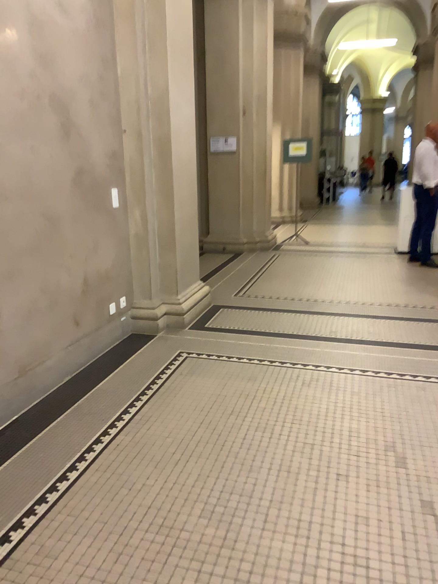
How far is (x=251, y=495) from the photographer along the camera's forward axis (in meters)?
2.11

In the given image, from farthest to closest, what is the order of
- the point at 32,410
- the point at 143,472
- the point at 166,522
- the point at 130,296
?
the point at 130,296
the point at 32,410
the point at 143,472
the point at 166,522

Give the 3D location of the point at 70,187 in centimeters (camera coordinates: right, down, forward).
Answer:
(-99, -66, 327)

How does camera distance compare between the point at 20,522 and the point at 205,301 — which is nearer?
the point at 20,522

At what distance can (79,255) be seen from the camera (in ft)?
11.2

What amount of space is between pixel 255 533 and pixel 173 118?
3.34 metres

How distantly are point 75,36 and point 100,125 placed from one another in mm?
609

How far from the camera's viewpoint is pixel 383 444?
2.46 metres

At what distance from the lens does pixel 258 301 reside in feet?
16.0

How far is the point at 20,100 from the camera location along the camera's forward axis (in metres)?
2.72

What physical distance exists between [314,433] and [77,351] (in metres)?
1.78

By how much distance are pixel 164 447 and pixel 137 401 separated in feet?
1.79

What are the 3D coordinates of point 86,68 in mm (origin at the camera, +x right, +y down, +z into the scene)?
(-911, -1506, 3379)

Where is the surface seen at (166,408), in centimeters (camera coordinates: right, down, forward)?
(-30, 73, 288)

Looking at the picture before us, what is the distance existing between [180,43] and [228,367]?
9.10 feet

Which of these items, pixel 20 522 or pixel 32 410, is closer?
pixel 20 522

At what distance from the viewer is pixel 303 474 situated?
224cm

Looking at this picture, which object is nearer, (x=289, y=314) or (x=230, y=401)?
(x=230, y=401)

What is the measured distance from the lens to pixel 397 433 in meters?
2.56

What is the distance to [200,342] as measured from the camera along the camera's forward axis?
391 cm

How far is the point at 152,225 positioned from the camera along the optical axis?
13.6 ft

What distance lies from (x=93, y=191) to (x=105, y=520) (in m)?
2.33

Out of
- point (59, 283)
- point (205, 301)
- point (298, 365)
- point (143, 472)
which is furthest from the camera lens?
point (205, 301)
